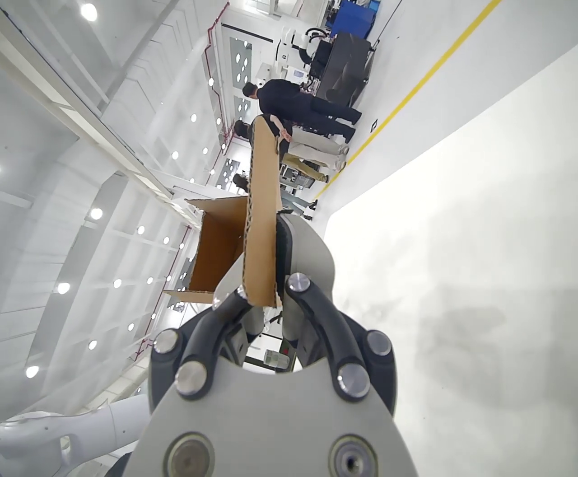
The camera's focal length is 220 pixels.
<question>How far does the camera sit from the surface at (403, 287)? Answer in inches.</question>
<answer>12.2 in</answer>
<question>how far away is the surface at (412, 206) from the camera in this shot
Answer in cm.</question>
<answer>34.4 cm</answer>
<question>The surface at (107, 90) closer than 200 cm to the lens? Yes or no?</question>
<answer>no</answer>
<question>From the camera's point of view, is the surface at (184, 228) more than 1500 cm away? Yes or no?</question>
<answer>no</answer>
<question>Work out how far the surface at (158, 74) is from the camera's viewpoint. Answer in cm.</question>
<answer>377.0 cm</answer>
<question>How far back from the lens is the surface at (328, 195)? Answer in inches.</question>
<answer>121.0 in</answer>
